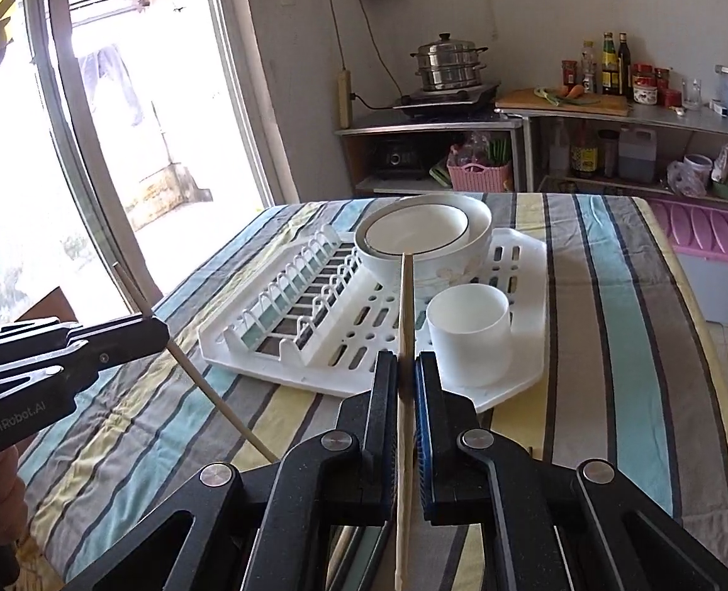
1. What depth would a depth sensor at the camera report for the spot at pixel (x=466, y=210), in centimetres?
41.9 centimeters.
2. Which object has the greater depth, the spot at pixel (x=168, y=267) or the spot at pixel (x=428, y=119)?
The spot at pixel (x=168, y=267).
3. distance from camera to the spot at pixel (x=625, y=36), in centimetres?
93.1 centimeters.
